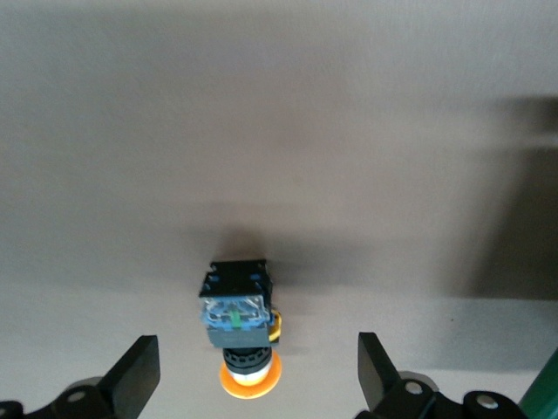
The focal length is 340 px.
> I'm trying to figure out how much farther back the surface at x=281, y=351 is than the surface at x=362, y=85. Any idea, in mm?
92mm.
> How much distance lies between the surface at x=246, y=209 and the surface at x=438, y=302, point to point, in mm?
129mm.
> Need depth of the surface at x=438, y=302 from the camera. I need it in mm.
203mm.
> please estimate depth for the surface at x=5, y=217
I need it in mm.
178mm.
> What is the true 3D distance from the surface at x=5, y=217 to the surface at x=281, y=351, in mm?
181mm.
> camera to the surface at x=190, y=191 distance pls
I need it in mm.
167mm.
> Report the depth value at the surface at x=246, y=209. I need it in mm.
172mm.
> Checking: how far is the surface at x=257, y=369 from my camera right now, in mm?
194mm.
